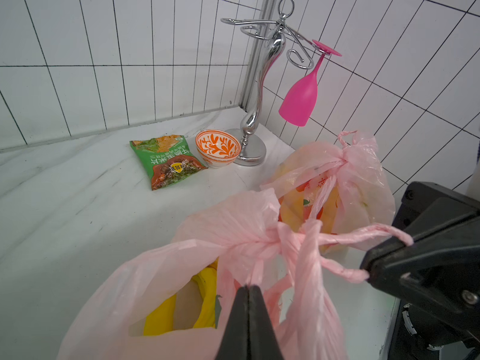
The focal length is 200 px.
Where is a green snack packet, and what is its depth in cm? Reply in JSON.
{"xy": [166, 156], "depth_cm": 46.2}
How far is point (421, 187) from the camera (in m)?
0.153
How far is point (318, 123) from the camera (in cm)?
67.6
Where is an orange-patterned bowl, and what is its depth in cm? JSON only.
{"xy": [218, 144], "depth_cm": 54.6}
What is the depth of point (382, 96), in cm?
53.9
